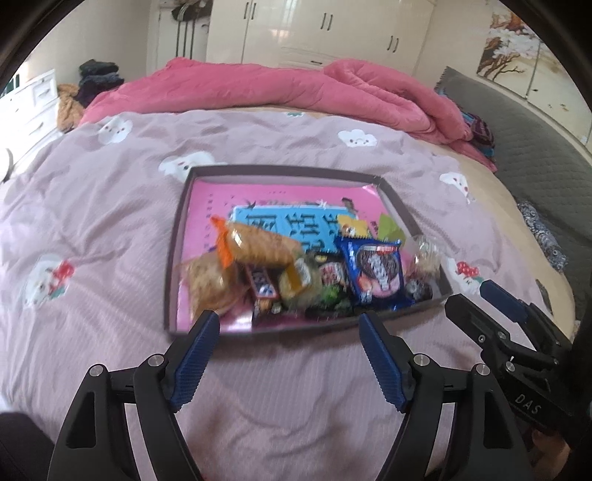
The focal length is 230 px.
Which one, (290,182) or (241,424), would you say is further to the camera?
(290,182)

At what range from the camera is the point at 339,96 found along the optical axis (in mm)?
615

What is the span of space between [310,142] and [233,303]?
0.35m

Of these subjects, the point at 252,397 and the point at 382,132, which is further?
the point at 382,132

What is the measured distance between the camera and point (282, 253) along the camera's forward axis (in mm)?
203

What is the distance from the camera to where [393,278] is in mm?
190

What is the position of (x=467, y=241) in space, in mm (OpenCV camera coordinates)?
(326, -21, 331)

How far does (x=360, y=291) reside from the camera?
18.8 cm

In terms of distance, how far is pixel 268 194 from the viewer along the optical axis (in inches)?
12.15

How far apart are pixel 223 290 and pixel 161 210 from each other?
0.502 feet

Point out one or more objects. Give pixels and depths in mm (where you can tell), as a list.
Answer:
- blue cookie pack [377, 268]: 194 mm
- orange-ended cracker pack [255, 242]: 186 mm
- lilac bedsheet [93, 229]
- shallow grey tray [289, 172]: 320 mm
- chocolate bar [263, 287]: 201 mm

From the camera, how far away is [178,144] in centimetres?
33.6

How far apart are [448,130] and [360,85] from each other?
19.93 inches

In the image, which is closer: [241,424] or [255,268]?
[241,424]

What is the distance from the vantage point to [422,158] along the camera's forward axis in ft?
1.67

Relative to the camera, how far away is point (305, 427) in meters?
0.14

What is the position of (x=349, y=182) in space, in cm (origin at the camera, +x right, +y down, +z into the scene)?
(9.4, -11.4, 34.8)

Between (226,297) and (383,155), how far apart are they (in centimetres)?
43.7
